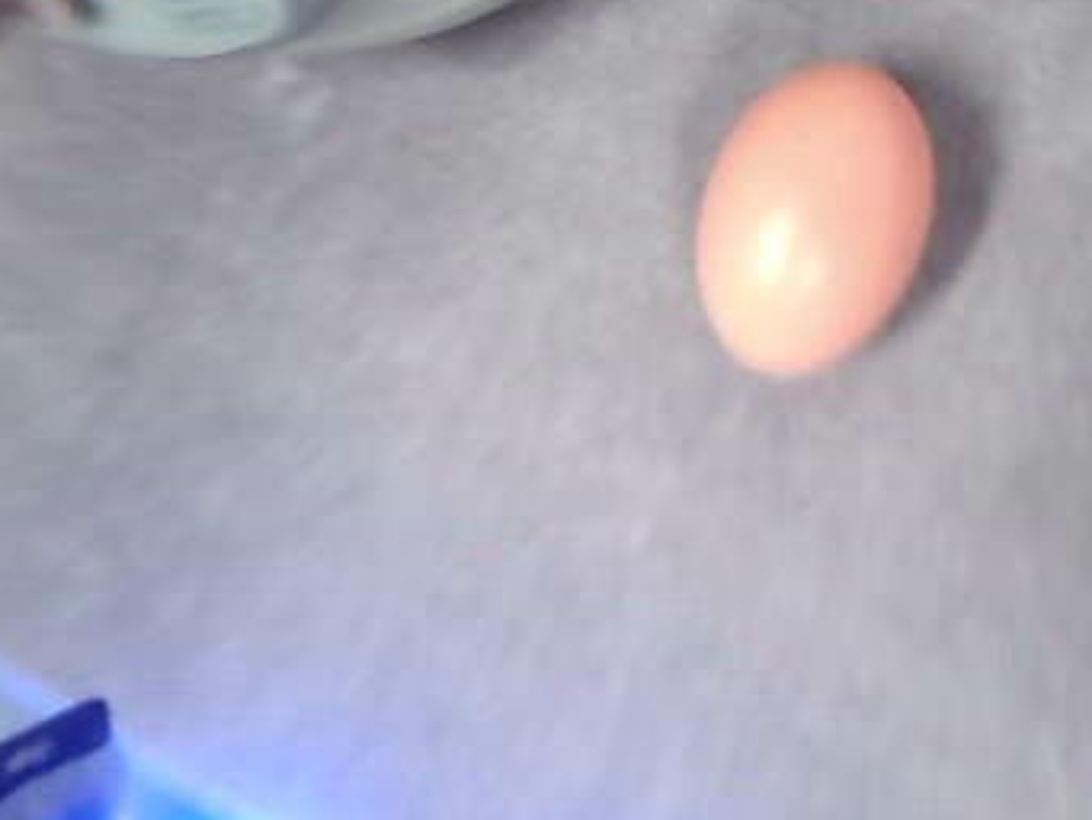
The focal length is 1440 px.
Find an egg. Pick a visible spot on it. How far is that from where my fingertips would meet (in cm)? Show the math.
Where the fingertips would meet: at (629, 738), depth ≈ 13.4 cm
Egg: at (814, 216), depth ≈ 26.4 cm
Ahead = object depth − fingertip depth = 26.4 − 13.4 = 13.0 cm
Right of the fingertips ≈ 3.4 cm
Down from the fingertips ≈ -7.0 cm
Total distance = √(ahead² + right² + down²) = √(13.0² + 3.4² + (-7.0)²) = 15.2 cm
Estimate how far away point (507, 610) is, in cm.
31.3
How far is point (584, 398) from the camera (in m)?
0.31
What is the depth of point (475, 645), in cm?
31.4
